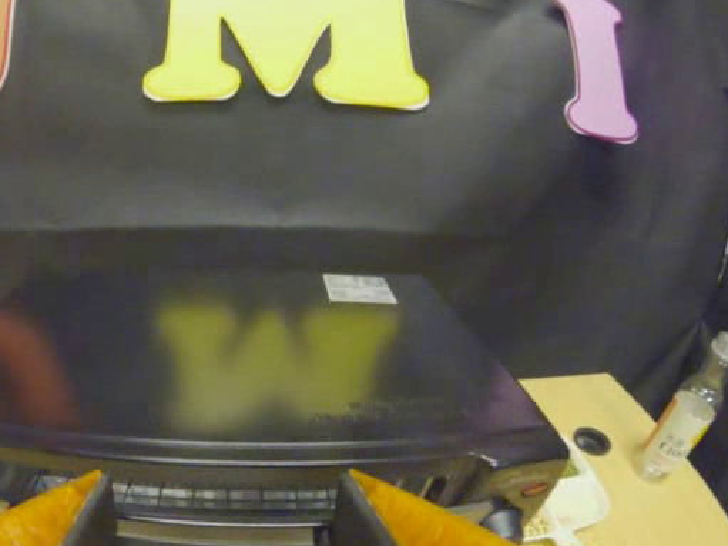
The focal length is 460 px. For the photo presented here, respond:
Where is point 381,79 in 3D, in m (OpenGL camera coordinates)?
(0.037, 0.272, -0.522)

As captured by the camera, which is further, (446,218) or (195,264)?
(446,218)

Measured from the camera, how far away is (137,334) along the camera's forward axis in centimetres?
22.5

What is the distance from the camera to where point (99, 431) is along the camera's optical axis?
145 millimetres

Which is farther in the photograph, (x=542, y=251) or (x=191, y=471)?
(x=542, y=251)

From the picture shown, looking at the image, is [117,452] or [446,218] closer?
[117,452]

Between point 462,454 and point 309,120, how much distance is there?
45.9 cm

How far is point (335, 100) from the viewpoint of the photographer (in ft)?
1.689

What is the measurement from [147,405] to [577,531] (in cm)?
39.1

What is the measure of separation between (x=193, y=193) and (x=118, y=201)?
0.090 m

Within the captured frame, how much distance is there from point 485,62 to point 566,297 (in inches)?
16.35

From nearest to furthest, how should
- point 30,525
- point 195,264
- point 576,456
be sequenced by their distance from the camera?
point 30,525, point 576,456, point 195,264

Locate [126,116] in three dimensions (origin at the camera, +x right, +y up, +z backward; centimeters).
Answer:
(-25.8, 21.7, -44.9)

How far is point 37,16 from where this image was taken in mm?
368

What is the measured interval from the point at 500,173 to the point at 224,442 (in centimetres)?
54.9

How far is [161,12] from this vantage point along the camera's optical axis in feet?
1.390

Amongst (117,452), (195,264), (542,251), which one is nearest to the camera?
(117,452)

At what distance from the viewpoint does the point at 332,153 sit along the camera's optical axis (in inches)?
20.94

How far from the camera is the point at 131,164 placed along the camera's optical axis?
18.41 inches

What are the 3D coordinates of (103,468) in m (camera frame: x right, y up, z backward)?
(-0.093, -0.085, -0.136)

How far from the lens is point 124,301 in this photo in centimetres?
26.4

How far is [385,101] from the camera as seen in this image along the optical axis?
531 mm

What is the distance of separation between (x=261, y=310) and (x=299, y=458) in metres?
0.136
